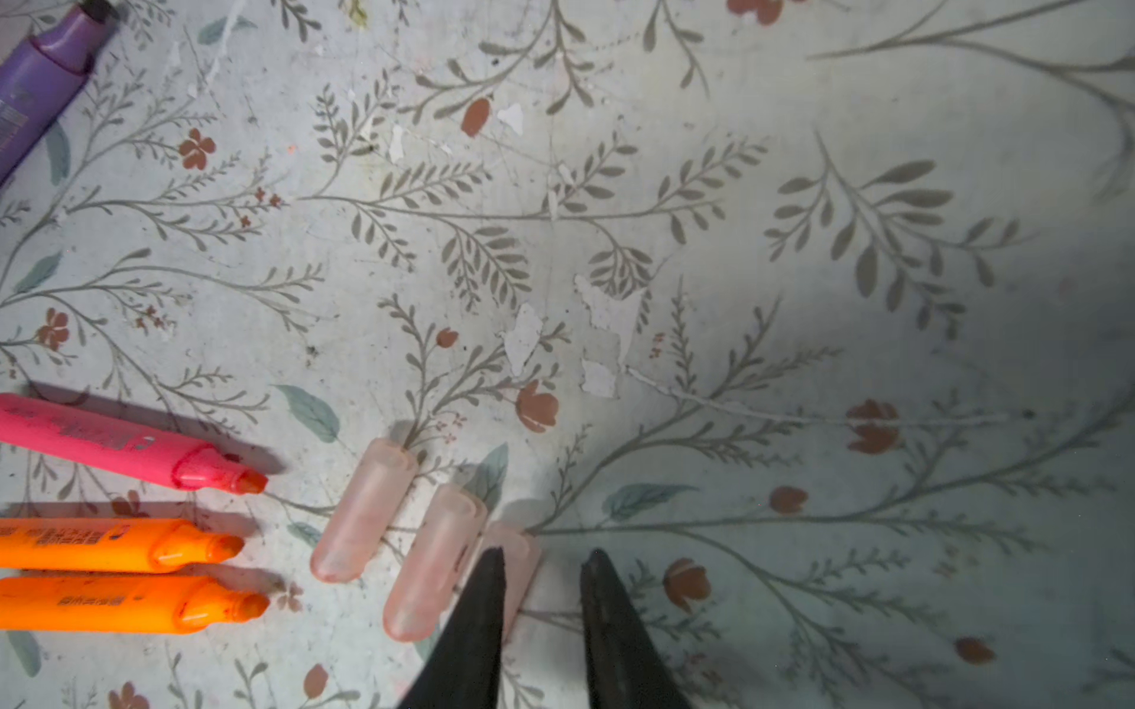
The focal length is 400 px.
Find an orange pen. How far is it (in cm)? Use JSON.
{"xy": [143, 545], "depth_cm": 12.3}
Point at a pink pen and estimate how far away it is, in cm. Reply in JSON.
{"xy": [175, 461], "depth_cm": 12.0}
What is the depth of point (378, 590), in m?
0.120
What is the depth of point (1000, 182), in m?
0.088
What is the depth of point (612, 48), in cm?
10.7
